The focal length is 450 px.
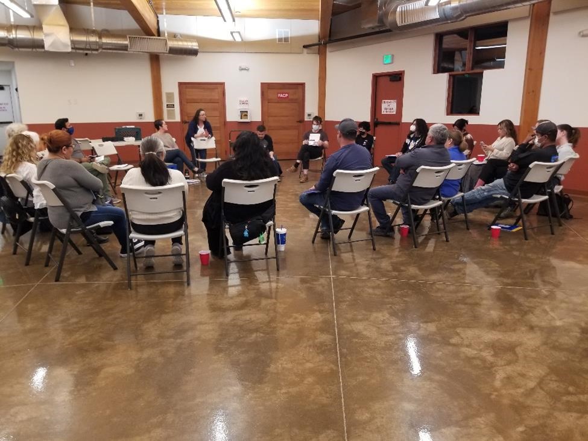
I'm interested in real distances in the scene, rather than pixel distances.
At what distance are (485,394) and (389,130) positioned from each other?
26.2 feet

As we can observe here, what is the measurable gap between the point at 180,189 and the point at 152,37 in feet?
24.1

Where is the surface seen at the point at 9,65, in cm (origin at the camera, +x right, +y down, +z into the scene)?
(-621, -338, 972)

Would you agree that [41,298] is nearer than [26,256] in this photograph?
Yes

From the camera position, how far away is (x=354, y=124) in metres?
4.28

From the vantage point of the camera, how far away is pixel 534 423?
1.98 metres

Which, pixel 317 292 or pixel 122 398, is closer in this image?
pixel 122 398

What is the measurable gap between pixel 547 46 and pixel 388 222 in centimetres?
434

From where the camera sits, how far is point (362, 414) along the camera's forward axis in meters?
2.04

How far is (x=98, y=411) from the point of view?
81.2 inches

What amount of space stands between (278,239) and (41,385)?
241 centimetres

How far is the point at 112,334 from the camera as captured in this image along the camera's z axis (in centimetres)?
275

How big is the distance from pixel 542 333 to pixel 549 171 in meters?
2.51

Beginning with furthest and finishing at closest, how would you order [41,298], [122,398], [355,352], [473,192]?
[473,192] → [41,298] → [355,352] → [122,398]

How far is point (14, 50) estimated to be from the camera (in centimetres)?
938

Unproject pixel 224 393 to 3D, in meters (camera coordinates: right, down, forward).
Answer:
(-0.34, 0.85, 2.19)

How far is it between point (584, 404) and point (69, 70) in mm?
10873

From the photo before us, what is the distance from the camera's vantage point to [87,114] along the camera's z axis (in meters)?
10.2

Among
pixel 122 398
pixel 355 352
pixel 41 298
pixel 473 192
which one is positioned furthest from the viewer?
pixel 473 192

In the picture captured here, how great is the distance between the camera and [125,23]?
32.6ft

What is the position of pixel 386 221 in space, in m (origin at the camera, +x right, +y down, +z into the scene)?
(0.99, 0.01, 4.73)

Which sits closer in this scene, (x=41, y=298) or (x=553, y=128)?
(x=41, y=298)

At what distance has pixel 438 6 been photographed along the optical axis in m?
7.06
